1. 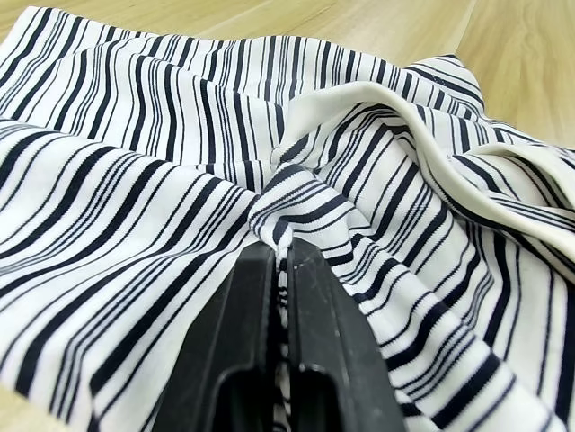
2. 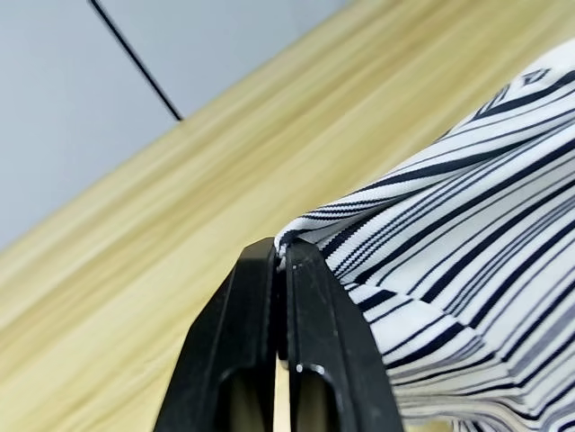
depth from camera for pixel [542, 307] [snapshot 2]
9.2 cm
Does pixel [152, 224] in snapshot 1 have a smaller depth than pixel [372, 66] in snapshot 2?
yes
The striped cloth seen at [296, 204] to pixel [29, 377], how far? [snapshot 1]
9.0 cm
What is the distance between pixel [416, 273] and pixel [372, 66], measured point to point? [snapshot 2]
57.8 cm
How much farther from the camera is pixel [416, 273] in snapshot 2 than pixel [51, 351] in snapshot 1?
3.3 cm
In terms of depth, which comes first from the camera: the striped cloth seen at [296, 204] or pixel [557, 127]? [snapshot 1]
the striped cloth seen at [296, 204]
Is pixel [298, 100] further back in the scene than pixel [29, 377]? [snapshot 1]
yes
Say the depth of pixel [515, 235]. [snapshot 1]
10.0 cm
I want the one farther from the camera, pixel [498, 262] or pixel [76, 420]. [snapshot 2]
pixel [76, 420]
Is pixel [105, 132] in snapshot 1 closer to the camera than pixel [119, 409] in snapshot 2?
yes
